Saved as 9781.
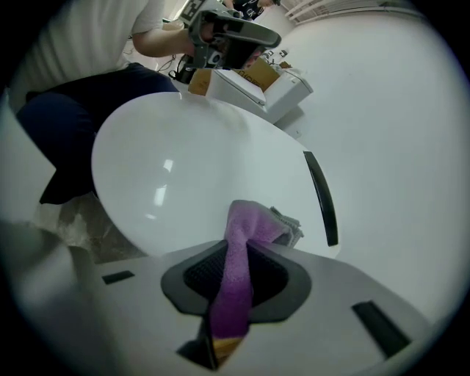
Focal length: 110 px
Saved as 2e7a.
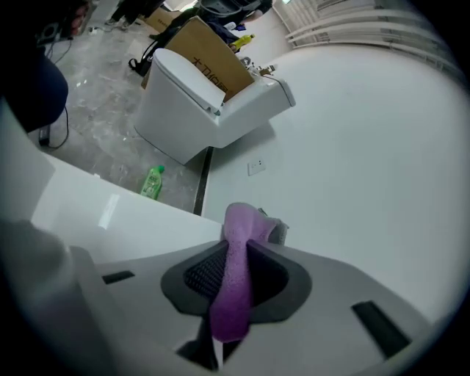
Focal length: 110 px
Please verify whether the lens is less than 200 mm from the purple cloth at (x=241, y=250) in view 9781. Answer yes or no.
yes
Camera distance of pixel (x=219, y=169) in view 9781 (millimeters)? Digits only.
150
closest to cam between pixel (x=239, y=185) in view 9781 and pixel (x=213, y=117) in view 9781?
pixel (x=239, y=185) in view 9781
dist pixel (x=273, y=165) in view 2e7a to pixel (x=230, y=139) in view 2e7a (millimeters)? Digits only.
244
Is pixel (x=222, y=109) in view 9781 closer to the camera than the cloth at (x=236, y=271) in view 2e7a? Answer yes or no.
no
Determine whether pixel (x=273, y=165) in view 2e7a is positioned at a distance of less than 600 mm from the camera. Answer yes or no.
yes
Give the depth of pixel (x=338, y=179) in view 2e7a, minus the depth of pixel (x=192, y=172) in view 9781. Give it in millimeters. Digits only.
137
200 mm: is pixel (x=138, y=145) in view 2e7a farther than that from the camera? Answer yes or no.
yes
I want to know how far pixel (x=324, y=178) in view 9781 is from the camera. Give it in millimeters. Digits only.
283
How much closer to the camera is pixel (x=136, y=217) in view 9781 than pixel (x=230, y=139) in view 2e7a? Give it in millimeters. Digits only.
443
